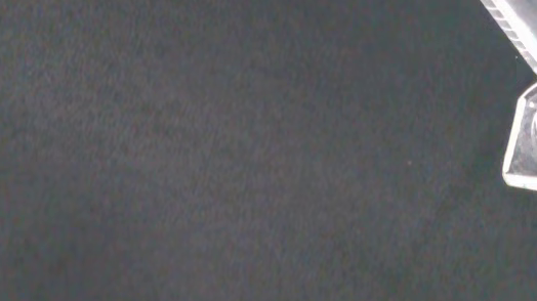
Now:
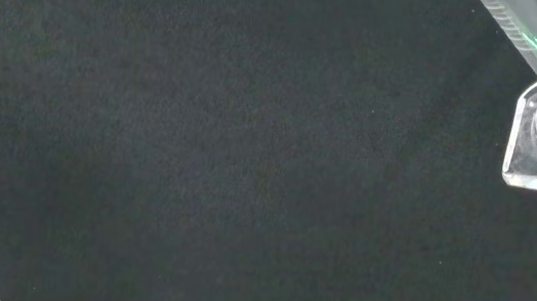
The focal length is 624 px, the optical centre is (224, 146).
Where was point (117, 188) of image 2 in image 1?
[135, 241]
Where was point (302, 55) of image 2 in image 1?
[333, 102]
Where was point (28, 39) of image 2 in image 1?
[48, 83]
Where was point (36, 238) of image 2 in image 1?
[49, 292]
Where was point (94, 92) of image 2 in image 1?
[114, 139]
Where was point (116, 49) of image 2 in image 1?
[138, 94]
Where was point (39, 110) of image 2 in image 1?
[57, 156]
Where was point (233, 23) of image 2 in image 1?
[259, 67]
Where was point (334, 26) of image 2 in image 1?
[367, 71]
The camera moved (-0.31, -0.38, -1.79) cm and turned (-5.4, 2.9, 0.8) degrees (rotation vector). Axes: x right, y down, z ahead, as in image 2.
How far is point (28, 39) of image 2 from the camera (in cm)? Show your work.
Match in image 1: (48, 83)
Lens distortion: small
Corrected for the turn = (48, 83) rotated by (5.4, -2.9, -0.8) degrees = (9, 24)
Disparity in x = 9 - 28 = -19 px
Pixels from centre = 9 - 224 = -215 px
Depth = (focal length * move right - pixels from centre * move ahead) / disparity = (624 * (-0.31) - (-215) * (-1.79)) / (-19) = (-193.44 - 384.85) / (-19) = -578.29 / (-19) = 30.4 cm
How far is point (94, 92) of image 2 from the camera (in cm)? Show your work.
Match in image 1: (114, 139)
Lens distortion: small
Corrected for the turn = (114, 139) rotated by (5.4, -2.9, -0.8) degrees = (80, 81)
Disparity in x = 80 - 94 = -14 px
Pixels from centre = 80 - 224 = -144 px
Depth = (focal length * move right - pixels from centre * move ahead) / disparity = (624 * (-0.31) - (-144) * (-1.79)) / (-14) = (-193.44 - 257.76) / (-14) = -451.2 / (-14) = 32.2 cm
